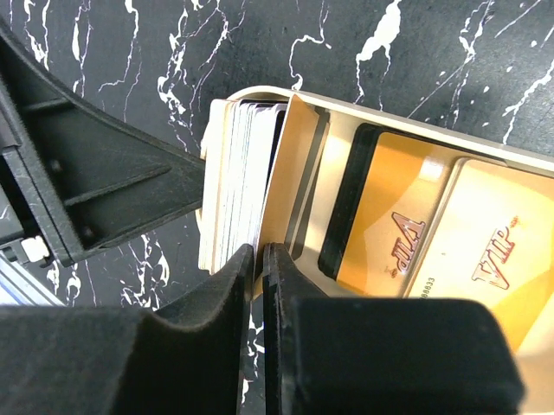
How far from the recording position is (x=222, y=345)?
0.208 ft

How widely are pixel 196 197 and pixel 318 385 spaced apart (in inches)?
5.51

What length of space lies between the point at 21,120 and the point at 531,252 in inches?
7.93

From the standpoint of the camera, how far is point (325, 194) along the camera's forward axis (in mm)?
183

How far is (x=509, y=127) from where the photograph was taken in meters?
0.15

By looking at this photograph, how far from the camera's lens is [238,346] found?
95 mm

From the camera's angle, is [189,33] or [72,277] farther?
[72,277]

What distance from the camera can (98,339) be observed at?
0.102 feet

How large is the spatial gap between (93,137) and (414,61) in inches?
5.80

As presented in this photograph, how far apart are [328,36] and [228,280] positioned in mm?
139

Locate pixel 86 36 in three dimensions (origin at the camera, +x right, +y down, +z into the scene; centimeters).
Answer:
(-14.9, -13.5, 26.2)

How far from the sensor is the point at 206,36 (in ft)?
0.69

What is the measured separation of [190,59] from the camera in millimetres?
219

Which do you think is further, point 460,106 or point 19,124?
point 460,106

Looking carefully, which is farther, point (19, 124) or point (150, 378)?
point (19, 124)

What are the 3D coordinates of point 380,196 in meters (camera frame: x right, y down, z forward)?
(0.050, -0.007, 0.164)

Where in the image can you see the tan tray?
[389,118]

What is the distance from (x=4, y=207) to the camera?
0.413ft
